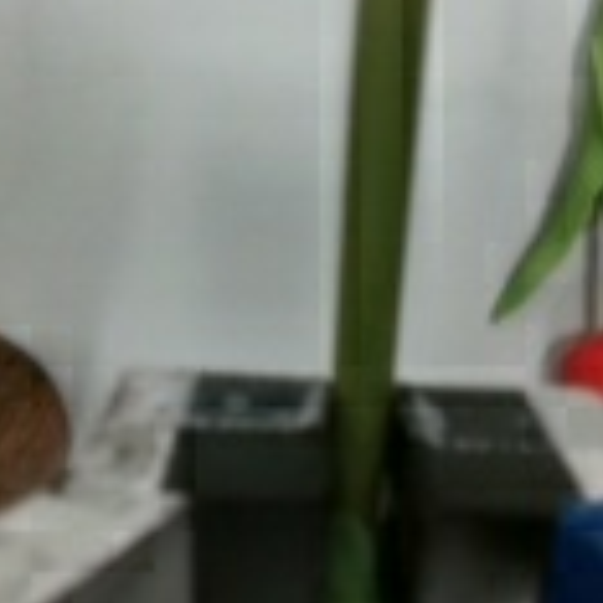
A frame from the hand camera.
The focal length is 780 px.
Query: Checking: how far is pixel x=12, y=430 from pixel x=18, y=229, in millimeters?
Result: around 70 millimetres
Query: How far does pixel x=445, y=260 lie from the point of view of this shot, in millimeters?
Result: around 276 millimetres
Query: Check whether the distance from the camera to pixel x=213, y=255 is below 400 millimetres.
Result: yes
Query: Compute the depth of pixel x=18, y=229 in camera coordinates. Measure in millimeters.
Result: around 276 millimetres
